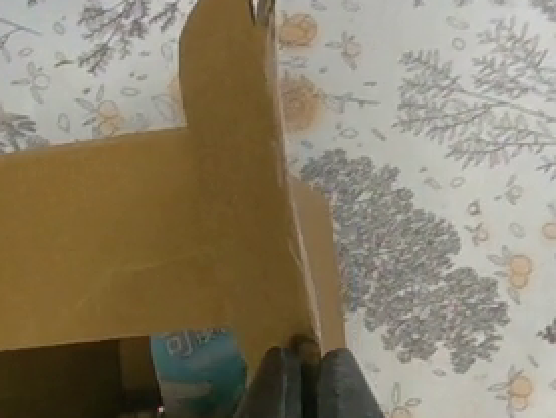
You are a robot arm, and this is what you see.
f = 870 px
Input: Of point (25, 201) and point (496, 29), which is a longer way from the camera? Tell me briefly.
Output: Point (496, 29) is farther.
Input: Find the depth of point (406, 308). Report lengths in cm. Round it. Tell me briefly.
Output: That's 43 cm.
Input: distance camera point (496, 161)
Report lengths in cm. Round it. Tell me briefly.
Output: 44 cm from the camera.
Input: point (67, 256) further from lens than point (434, 11)
Output: No
Input: Quick check: how far is point (406, 308) from point (448, 143), in cm? Round it. Tell me briefly.
Output: Somewhere around 9 cm.
Input: what depth is point (448, 143) at
Report lengths in cm. Round it. Tell me briefly.
Output: Roughly 44 cm from the viewpoint.
